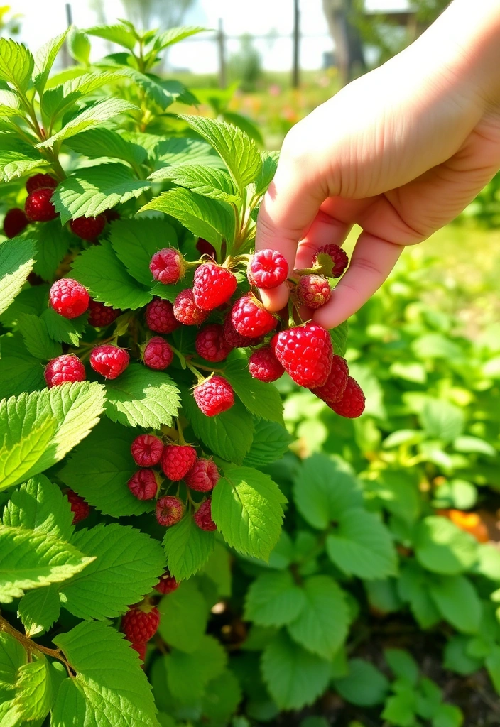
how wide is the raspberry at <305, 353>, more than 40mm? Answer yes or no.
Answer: no
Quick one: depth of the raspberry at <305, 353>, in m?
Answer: 0.346
